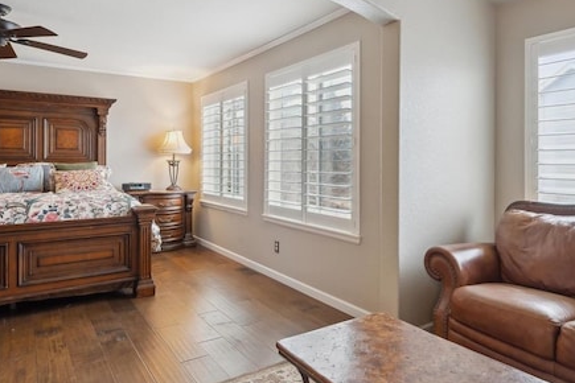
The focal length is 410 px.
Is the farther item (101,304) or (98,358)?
(101,304)

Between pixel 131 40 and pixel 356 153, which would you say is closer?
pixel 356 153

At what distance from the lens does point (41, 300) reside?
390cm

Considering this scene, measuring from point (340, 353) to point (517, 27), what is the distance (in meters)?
2.83

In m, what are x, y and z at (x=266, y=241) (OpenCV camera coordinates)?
(-0.22, 0.53, 4.57)

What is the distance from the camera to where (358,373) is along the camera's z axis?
152 cm

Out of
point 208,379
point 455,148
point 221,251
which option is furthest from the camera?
point 221,251

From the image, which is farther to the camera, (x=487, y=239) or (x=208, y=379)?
(x=487, y=239)

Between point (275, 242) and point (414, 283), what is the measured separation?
1.88 meters

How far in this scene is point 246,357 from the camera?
2.75 meters

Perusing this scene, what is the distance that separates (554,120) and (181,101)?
5.12m

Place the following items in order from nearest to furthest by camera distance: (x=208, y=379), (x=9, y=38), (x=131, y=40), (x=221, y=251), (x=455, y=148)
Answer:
(x=208, y=379) < (x=455, y=148) < (x=9, y=38) < (x=131, y=40) < (x=221, y=251)

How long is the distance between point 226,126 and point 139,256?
2.09 meters

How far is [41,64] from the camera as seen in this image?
5453 mm

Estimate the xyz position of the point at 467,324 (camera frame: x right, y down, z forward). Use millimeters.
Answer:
(1028, 751, 2362)

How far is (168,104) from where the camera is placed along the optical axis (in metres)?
6.29

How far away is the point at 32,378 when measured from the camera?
2.53 metres

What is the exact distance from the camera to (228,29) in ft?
12.8

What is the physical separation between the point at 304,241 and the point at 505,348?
81.4 inches

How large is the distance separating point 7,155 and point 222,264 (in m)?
3.01

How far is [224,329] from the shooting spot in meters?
3.19

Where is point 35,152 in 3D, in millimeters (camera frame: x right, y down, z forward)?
(-3205, -515, 5439)

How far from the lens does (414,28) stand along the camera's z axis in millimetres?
2596
